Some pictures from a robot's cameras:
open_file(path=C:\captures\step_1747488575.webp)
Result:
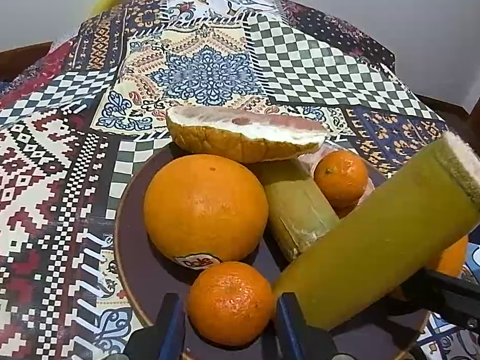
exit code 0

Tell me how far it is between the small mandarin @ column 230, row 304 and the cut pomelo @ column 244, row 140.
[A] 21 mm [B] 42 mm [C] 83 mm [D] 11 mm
C
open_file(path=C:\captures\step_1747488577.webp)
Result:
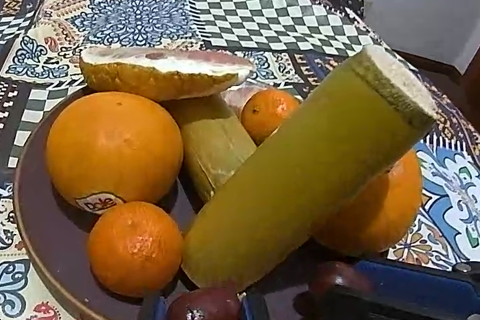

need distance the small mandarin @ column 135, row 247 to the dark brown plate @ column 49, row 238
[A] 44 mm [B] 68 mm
A
